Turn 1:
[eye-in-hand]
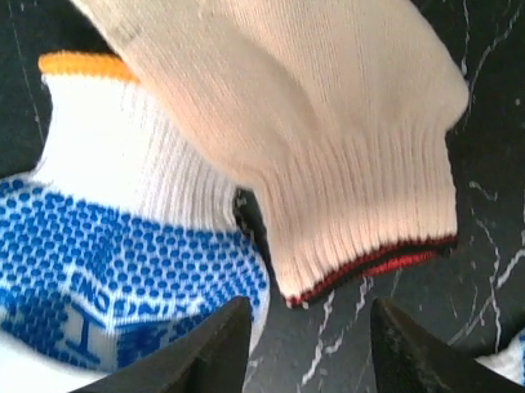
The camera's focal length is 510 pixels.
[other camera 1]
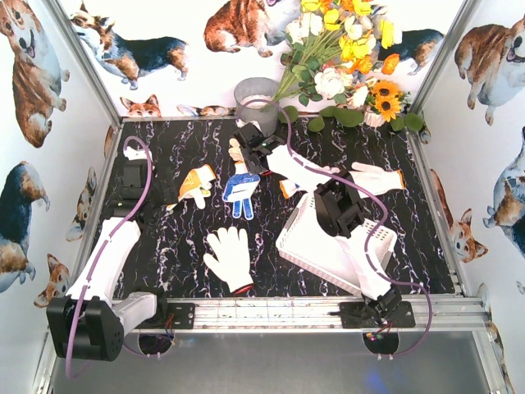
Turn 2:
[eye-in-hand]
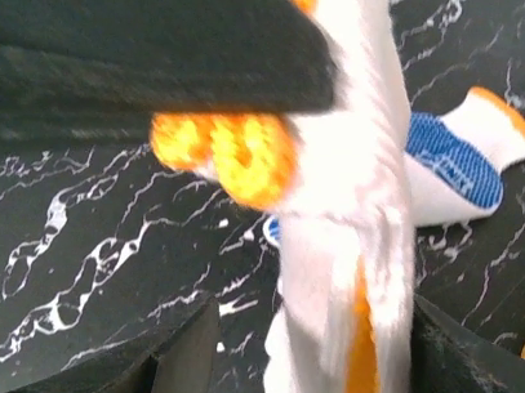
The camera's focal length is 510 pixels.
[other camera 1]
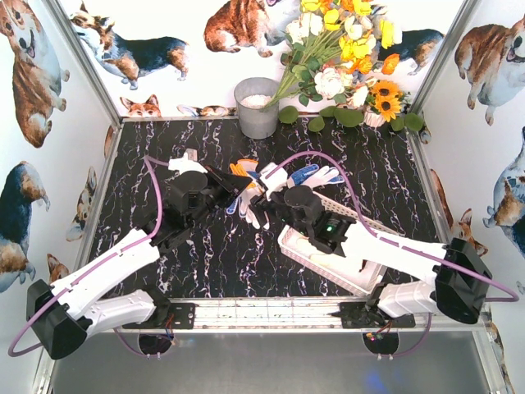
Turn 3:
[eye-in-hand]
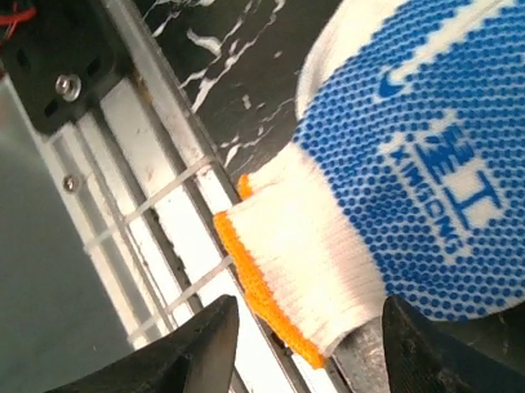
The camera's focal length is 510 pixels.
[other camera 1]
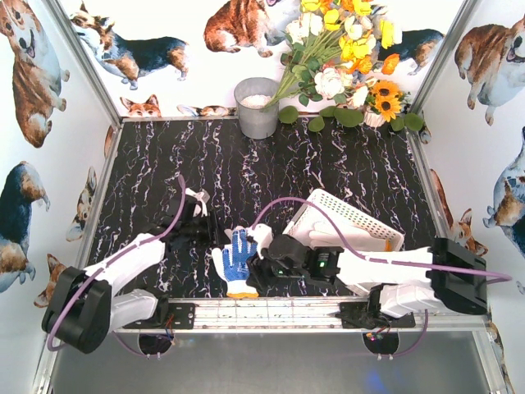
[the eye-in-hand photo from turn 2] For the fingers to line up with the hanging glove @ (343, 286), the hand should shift 0.8 cm to the right.
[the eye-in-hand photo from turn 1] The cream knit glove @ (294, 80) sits 7.3 cm from the gripper's fingertips.
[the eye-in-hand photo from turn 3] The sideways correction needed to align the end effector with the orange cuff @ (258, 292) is 2.2 cm to the left.
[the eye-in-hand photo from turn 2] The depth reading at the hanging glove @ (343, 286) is 10.6 cm.
